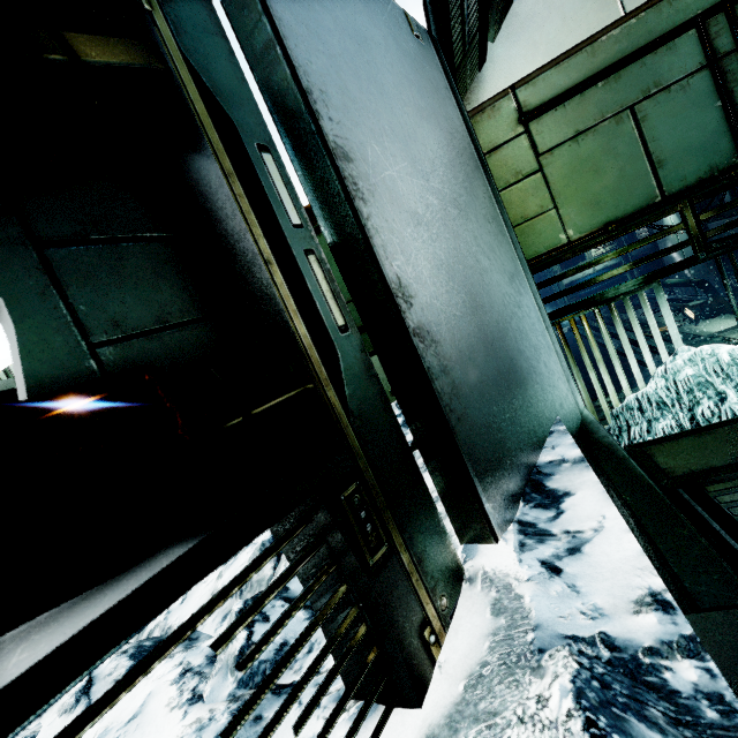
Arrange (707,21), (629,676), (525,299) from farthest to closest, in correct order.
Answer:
(707,21), (525,299), (629,676)

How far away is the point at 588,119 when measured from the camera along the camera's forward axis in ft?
12.5

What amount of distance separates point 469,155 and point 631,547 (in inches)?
85.9

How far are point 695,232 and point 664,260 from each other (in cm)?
1549

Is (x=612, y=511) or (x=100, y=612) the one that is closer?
(x=100, y=612)

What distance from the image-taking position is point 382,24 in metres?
1.77

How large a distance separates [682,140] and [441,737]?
5080 mm

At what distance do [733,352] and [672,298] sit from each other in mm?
17248

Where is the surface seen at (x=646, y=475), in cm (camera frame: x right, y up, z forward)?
(128, -49, 170)

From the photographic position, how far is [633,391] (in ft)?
28.5

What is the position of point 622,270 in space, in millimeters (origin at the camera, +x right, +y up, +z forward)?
(2781, 1083, 4055)

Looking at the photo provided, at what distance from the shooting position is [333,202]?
3.90 ft

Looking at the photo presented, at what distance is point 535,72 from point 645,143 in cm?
134

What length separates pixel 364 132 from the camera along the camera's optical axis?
4.45ft

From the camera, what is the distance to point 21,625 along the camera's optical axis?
0.61m

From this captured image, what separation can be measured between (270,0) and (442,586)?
188cm

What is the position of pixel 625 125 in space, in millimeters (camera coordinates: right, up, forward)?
(2590, 2462, 3725)

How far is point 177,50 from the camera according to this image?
3.07 feet

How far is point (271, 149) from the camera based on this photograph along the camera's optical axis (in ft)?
3.59

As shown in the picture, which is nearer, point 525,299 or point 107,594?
point 107,594

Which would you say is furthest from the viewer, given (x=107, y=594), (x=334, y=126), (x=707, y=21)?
(x=707, y=21)

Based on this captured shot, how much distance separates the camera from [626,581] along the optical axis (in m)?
0.98

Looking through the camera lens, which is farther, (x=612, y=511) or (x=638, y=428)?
(x=638, y=428)
